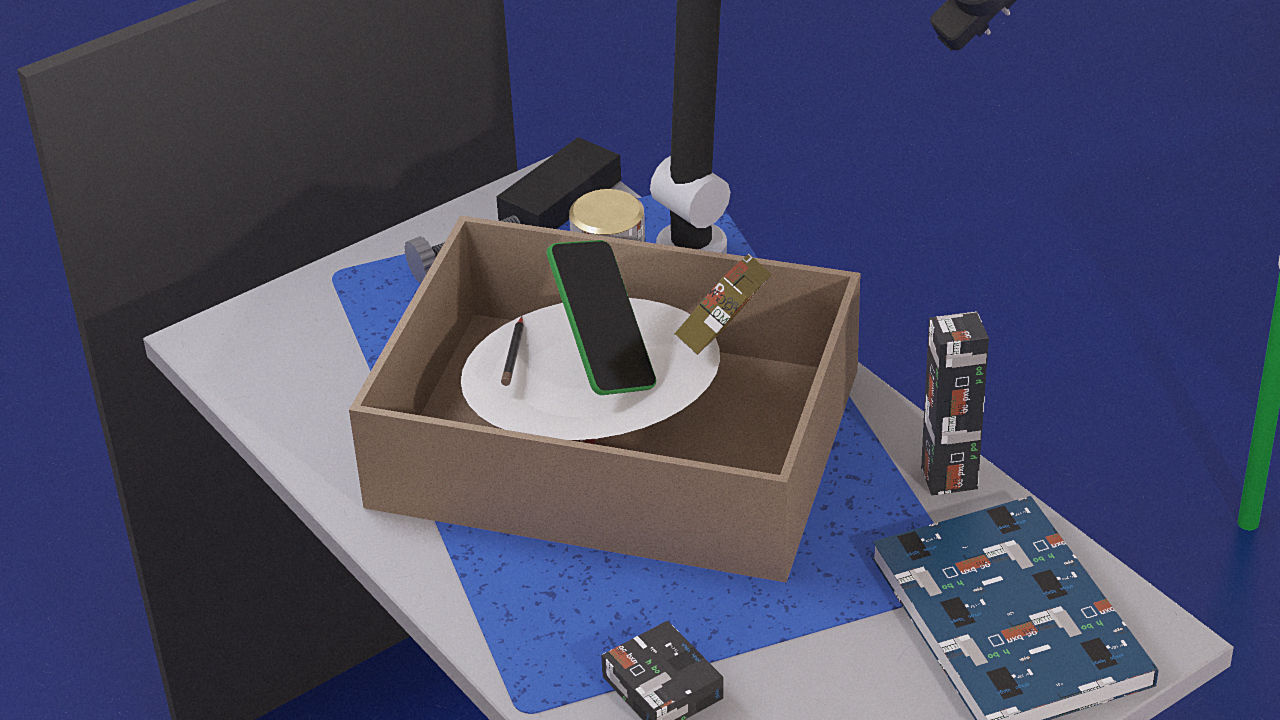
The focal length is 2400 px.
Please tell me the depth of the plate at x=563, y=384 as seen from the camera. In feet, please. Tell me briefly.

Depth: 7.3 feet.

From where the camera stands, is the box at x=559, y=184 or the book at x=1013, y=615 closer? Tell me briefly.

The book is closest.

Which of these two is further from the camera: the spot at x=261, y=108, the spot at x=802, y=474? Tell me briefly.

The spot at x=261, y=108 is the farther one.

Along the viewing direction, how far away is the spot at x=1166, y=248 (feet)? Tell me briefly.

The camera is 12.2 feet from the spot at x=1166, y=248.

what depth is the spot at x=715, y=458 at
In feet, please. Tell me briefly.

About 7.4 feet.

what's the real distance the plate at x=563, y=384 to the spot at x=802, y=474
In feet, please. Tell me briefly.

About 0.8 feet.

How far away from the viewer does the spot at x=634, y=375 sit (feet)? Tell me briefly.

Approximately 7.2 feet.

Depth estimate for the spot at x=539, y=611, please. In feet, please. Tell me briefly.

I'd say 6.9 feet.

